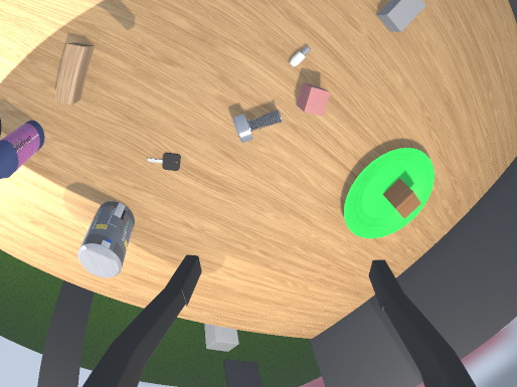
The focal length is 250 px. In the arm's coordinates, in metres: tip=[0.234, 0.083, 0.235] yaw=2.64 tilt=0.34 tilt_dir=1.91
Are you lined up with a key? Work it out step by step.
Key: pixel (168, 161)
Where the gripper would land: (245, 134)
Error right in the image ≈ -0.116 m
Error up in the image ≈ -0.038 m
Image right, in the arm's axes = (cos(yaw), sin(yaw)) = (cos(2.64), sin(2.64)) = (-0.877, 0.481)
Image up, in the arm's axes = (-sin(yaw), cos(yaw)) = (-0.481, -0.877)
Move = error right · image right + error up · image up = -0.116 · (-0.877, 0.481) + (-0.038) · (-0.481, -0.877) = (0.120, -0.022) m
Target = tip + move = (0.234, 0.083) + (0.120, -0.022) = (0.354, 0.061) m
Length of the move = √(0.120² + (-0.022)²) = 0.122 m
Lined up (within 0.02 m)? 0.122 ≥ 0.02, so no
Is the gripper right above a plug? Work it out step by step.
Plug: pixel (299, 56)
Where the gripper would land: (245, 134)
Error right in the image ≈ 0.077 m
Error up in the image ≈ 0.098 m
Image right, in the arm's axes = (cos(yaw), sin(yaw)) = (cos(2.64), sin(2.64)) = (-0.877, 0.481)
Image up, in the arm's axes = (-sin(yaw), cos(yaw)) = (-0.481, -0.877)
Move = error right · image right + error up · image up = 0.077 · (-0.877, 0.481) + 0.098 · (-0.481, -0.877) = (-0.115, -0.049) m
Target = tip + move = (0.234, 0.083) + (-0.115, -0.049) = (0.119, 0.034) m
Length of the move = √((-0.115)² + (-0.049)²) = 0.125 m
Lined up (within 0.02 m)? 0.125 ≥ 0.02, so no
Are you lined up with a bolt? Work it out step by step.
Bolt: pixel (246, 126)
Where the gripper would land: (245, 134)
Error right in the image ≈ 0.003 m
Error up in the image ≈ 0.011 m
Image right, in the arm's axes = (cos(yaw), sin(yaw)) = (cos(2.64), sin(2.64)) = (-0.877, 0.481)
Image up, in the arm's axes = (-sin(yaw), cos(yaw)) = (-0.481, -0.877)
Move = error right · image right + error up · image up = 0.003 · (-0.877, 0.481) + 0.011 · (-0.481, -0.877) = (-0.008, -0.008) m
Target = tip + move = (0.234, 0.083) + (-0.008, -0.008) = (0.226, 0.075) m
Length of the move = √((-0.008)² + (-0.008)²) = 0.011 m
Lined up (within 0.02 m)? 0.011 < 0.02, so yes
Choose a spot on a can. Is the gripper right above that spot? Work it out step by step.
Can: pixel (107, 239)
Where the gripper would land: (245, 134)
Error right in the image ≈ -0.217 m
Error up in the image ≈ -0.095 m
Image right, in the arm's axes = (cos(yaw), sin(yaw)) = (cos(2.64), sin(2.64)) = (-0.877, 0.481)
Image up, in the arm's axes = (-sin(yaw), cos(yaw)) = (-0.481, -0.877)
Move = error right · image right + error up · image up = -0.217 · (-0.877, 0.481) + (-0.095) · (-0.481, -0.877) = (0.236, -0.021) m
Target = tip + move = (0.234, 0.083) + (0.236, -0.021) = (0.470, 0.062) m
Length of the move = √(0.236² + (-0.021)²) = 0.237 m
Lined up (within 0.02 m)? 0.237 ≥ 0.02, so no
